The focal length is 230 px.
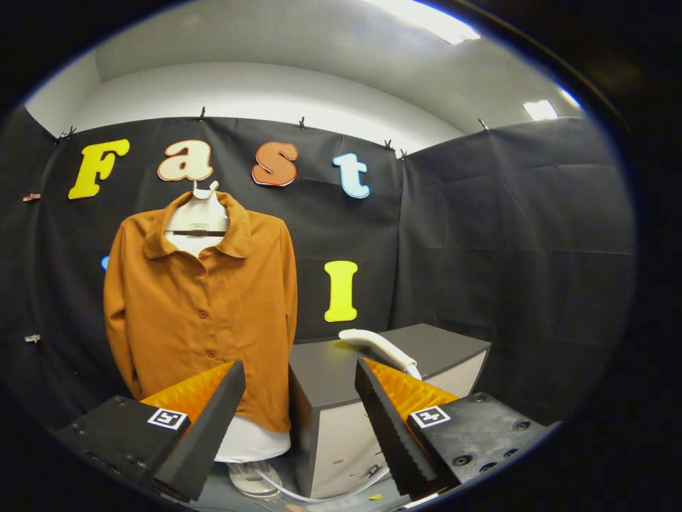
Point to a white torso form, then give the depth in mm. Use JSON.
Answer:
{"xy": [197, 217], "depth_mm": 418}

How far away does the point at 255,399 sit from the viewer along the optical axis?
0.374m

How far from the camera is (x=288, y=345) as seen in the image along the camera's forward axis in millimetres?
472

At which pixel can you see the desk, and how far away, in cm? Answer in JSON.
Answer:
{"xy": [333, 369], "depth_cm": 44.5}

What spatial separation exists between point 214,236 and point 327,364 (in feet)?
1.332

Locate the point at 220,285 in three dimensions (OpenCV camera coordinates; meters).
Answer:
(-0.233, 0.065, 0.407)

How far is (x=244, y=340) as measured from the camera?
404mm

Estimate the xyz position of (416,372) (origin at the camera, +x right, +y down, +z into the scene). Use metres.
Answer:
(0.161, 0.258, 0.392)

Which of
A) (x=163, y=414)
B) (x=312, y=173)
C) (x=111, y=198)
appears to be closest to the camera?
(x=163, y=414)

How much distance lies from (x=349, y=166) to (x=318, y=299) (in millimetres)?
766

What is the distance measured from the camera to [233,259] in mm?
429

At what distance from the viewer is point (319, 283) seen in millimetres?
1012

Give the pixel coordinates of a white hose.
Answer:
(304, 497)

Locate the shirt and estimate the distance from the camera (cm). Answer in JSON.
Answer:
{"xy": [201, 313], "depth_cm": 37.5}

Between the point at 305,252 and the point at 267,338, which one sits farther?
the point at 305,252

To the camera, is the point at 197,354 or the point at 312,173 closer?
the point at 197,354

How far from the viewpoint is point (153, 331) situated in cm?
31.8

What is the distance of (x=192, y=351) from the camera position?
13.72 inches

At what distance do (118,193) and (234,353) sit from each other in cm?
83.5

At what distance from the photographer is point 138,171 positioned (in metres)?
0.598

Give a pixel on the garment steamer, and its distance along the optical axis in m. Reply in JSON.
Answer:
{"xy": [377, 347], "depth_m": 0.516}

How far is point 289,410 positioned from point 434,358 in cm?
36.9
